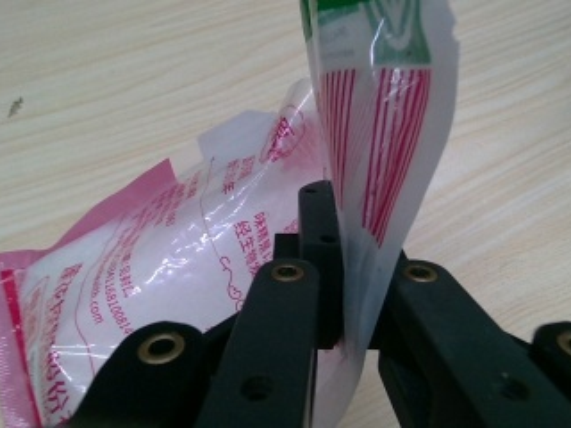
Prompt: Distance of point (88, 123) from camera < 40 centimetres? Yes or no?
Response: yes

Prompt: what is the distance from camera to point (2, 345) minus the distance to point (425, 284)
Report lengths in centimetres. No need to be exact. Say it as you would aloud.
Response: nine centimetres

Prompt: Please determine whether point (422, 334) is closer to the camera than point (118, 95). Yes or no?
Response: yes

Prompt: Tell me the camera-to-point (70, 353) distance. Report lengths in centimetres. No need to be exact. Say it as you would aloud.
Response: fourteen centimetres

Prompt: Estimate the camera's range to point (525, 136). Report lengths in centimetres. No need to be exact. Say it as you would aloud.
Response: twenty centimetres

